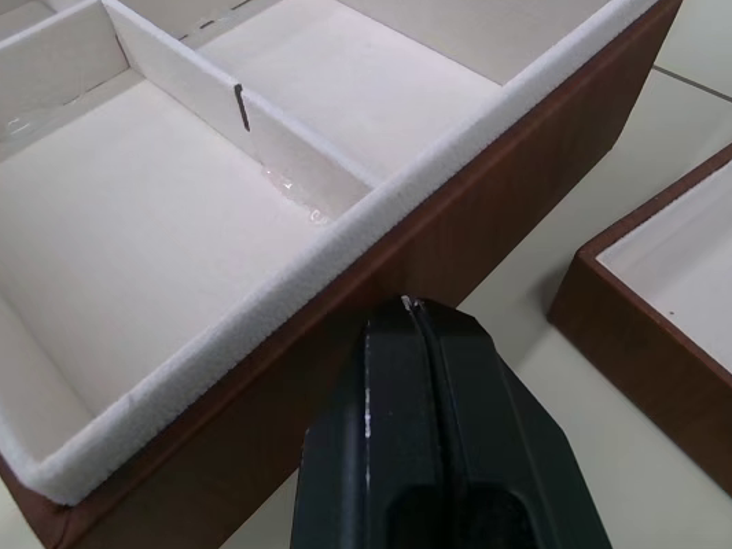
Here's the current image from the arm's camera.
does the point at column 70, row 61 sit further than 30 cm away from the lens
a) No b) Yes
a)
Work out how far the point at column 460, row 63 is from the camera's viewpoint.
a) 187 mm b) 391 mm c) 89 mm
a)
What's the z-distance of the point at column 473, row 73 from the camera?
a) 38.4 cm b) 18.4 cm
b)
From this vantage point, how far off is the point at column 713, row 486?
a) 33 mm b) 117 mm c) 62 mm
b)
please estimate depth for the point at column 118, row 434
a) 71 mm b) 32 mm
a)
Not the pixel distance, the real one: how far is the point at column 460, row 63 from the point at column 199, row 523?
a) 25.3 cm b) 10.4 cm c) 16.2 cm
c)
